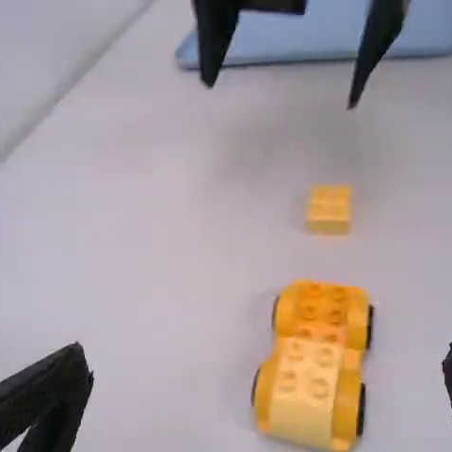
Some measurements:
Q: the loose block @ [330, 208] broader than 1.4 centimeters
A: yes
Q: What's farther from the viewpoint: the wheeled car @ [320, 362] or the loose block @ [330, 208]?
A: the loose block
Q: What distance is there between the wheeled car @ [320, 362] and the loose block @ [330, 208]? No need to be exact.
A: 12 centimeters
